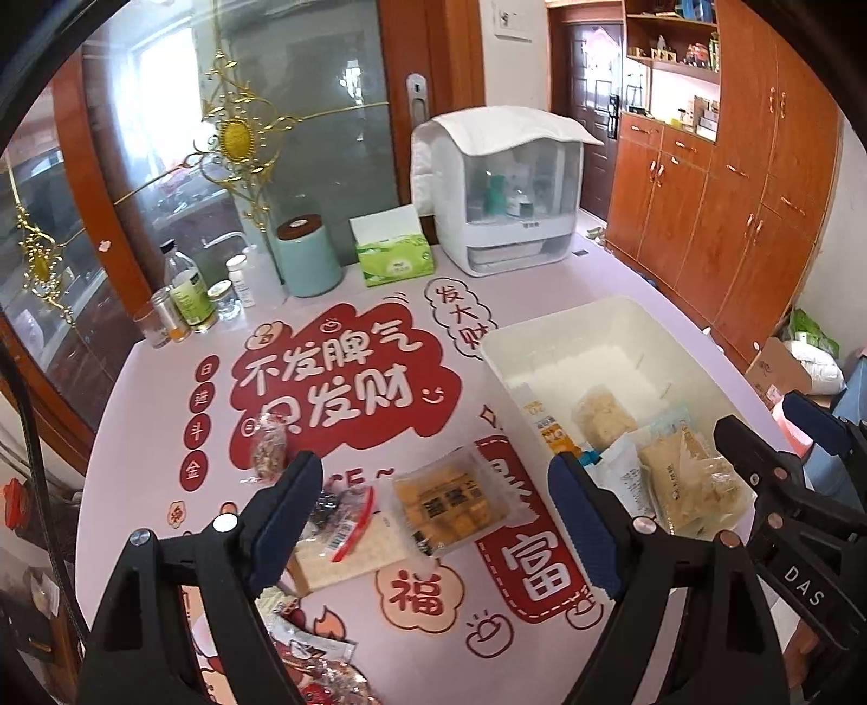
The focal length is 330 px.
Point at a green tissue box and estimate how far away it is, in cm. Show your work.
Location: (393, 255)
Edges: (357, 253), (425, 238)
Apparent size = √((425 - 357)² + (253 - 238)²) = 70 px
True size ≈ 12.4 cm
Depth = focal length · true size / apparent size = 330 · 12.4 / 70 = 58.5 cm
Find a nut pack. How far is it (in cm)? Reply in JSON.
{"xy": [268, 447], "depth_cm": 34.0}
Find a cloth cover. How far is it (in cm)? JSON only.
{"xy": [513, 128], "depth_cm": 40.2}
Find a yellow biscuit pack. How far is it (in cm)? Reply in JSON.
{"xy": [450, 501], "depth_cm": 27.5}
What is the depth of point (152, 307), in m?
0.488
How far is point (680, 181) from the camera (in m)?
1.225
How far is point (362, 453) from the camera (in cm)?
36.3
